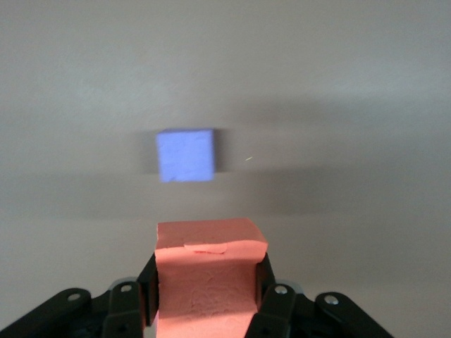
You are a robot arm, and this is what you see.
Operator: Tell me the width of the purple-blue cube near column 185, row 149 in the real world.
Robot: 6.5 centimeters
